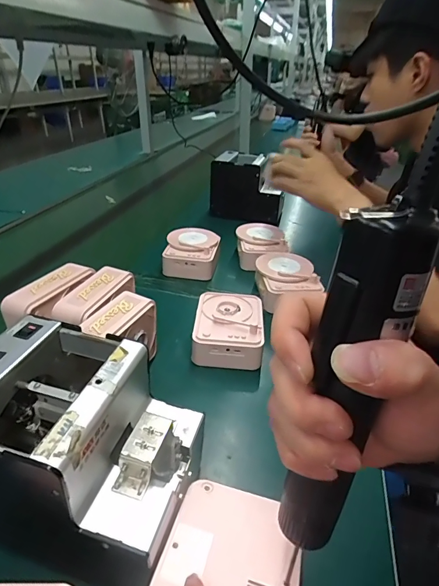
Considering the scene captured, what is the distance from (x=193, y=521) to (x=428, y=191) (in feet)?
0.928

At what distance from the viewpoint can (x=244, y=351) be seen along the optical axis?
49.8 centimetres

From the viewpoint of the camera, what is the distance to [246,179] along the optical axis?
0.929m

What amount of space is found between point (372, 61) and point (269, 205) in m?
0.391

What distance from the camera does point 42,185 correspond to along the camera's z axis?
54.10 inches

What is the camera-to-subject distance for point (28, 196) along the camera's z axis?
53.42 inches

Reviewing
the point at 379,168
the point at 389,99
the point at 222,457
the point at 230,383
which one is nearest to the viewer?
the point at 222,457

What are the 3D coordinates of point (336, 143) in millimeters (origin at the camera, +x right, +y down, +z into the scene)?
(732, -936, 2355)

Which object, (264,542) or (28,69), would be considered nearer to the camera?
(264,542)

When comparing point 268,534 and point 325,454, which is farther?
point 268,534

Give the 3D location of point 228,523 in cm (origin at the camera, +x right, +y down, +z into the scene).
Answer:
(0.7, 18.0, 29.4)

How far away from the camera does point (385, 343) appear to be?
153 mm

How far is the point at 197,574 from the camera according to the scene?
0.260 m

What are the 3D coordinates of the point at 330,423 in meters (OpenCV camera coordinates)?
(0.051, 0.060, 0.172)

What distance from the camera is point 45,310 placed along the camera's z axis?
0.466 metres

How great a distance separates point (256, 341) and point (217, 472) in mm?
173

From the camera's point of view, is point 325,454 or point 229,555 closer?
point 325,454

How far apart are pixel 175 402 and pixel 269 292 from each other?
0.799 ft

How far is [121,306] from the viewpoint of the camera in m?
0.452

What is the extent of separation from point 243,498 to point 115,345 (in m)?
0.169

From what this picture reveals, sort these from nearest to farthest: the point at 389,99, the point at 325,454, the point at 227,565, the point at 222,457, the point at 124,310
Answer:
the point at 325,454
the point at 227,565
the point at 222,457
the point at 124,310
the point at 389,99

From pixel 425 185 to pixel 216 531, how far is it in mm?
278

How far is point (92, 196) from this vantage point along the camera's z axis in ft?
4.783
